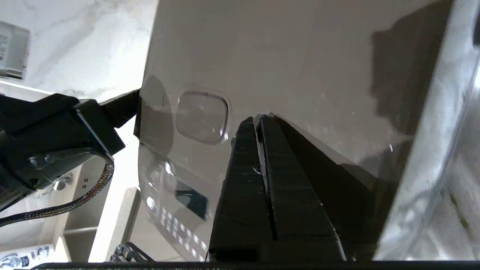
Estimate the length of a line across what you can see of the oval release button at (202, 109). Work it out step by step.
Physical size ≈ 4.2 cm
Edge pixels: (199, 142), (204, 91)
Size in the image = √((204 − 199)² + (142 − 91)²) = 51 px
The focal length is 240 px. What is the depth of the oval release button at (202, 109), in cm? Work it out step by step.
Depth = focal length × physical size / size in the image = 240 × 4.2 / 51 = 19.8 cm
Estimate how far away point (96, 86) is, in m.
0.616
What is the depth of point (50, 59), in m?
0.542
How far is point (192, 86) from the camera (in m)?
0.209
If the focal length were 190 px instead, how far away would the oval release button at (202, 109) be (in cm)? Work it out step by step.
Depth = focal length × physical size / size in the image = 190 × 4.2 / 51 = 15.6 cm
